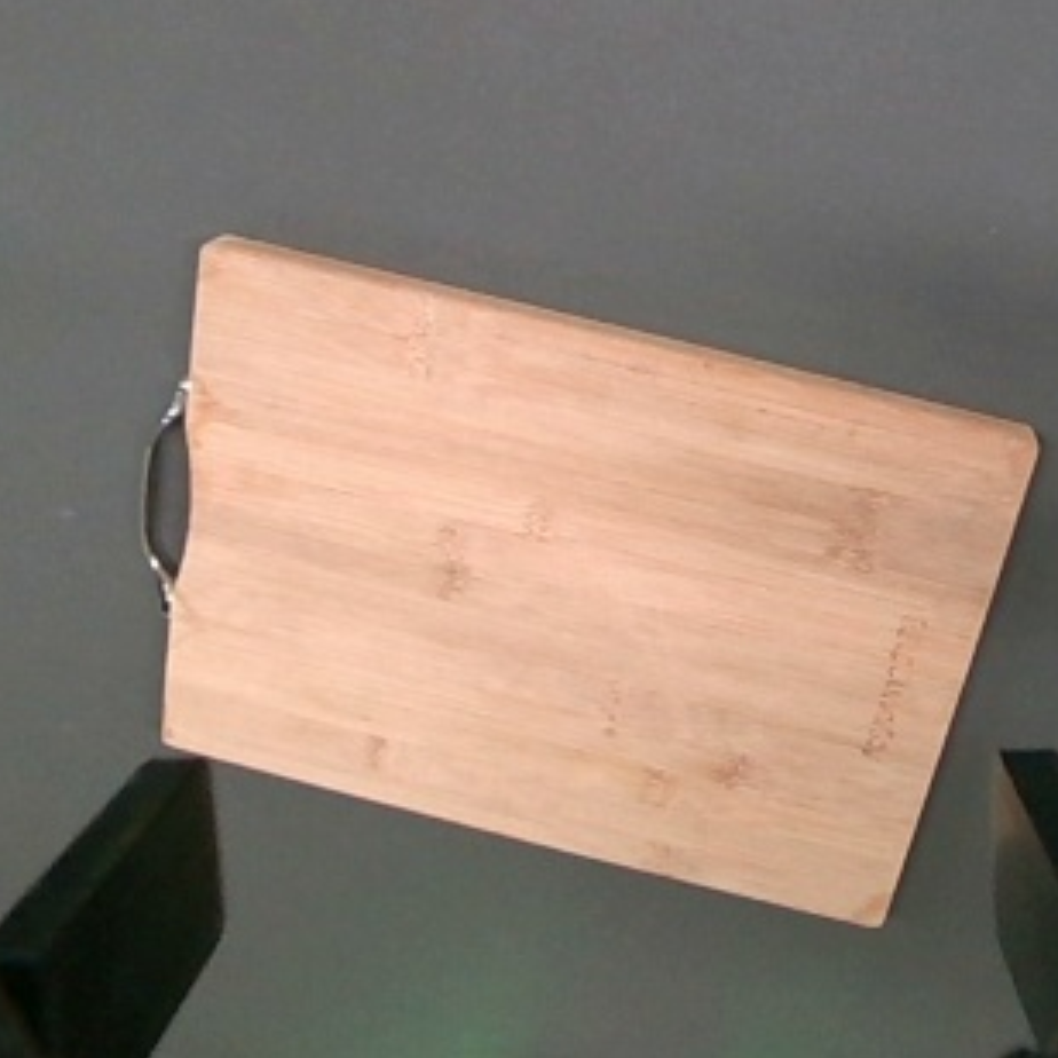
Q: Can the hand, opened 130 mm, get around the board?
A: No
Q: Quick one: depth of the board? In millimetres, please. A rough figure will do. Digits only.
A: 540
